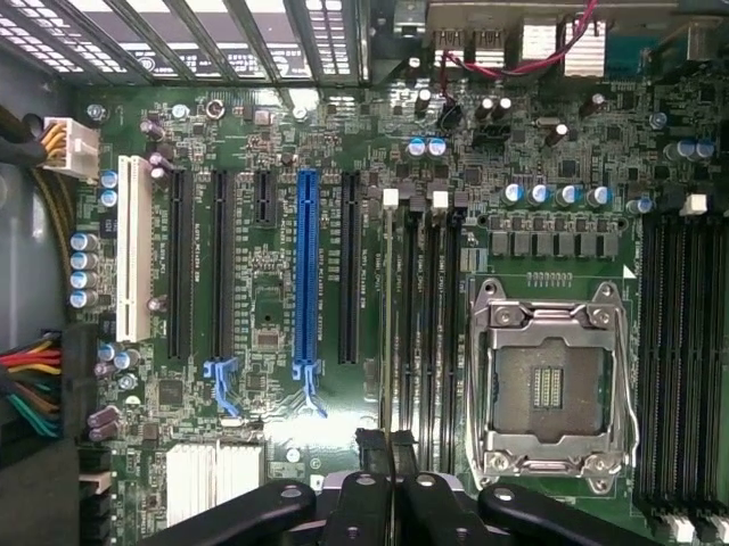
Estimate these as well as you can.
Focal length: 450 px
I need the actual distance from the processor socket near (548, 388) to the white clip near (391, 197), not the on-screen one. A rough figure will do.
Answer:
About 12 cm.
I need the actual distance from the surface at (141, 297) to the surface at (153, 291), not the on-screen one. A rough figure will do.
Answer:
About 1 cm.
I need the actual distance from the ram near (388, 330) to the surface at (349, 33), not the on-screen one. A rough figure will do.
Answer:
About 13 cm.
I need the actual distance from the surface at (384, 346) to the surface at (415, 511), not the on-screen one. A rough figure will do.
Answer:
About 13 cm.
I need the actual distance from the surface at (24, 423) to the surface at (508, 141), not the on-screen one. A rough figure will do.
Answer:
About 25 cm.
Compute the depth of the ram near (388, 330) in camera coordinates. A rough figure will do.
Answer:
It's 21 cm away.
